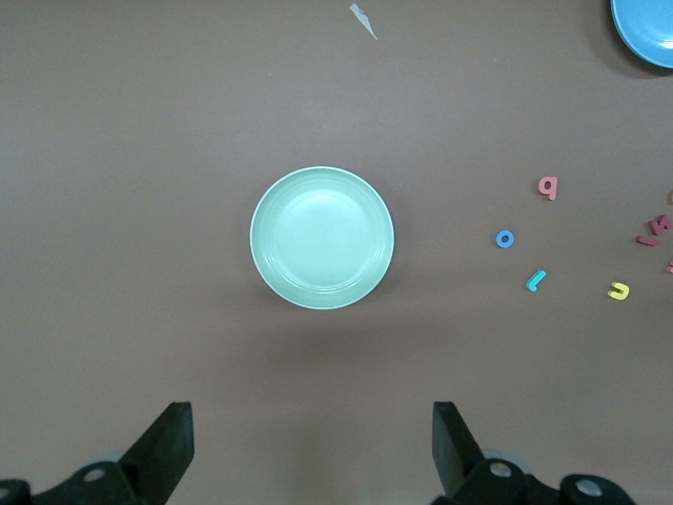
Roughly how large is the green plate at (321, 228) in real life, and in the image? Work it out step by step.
True span ≈ 19.6 cm
Edge pixels: (250, 237), (393, 237)
Apparent span = 393 - 250 = 143 px
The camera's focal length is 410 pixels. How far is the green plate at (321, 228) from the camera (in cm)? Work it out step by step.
Depth = focal length · true span / apparent span = 410 · 19.6 / 143 = 56.2 cm
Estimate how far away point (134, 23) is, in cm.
53.7
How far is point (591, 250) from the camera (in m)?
0.585
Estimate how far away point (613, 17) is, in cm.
51.2
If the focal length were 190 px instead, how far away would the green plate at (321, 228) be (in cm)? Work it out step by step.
Depth = focal length · true span / apparent span = 190 · 19.6 / 143 = 26.0 cm
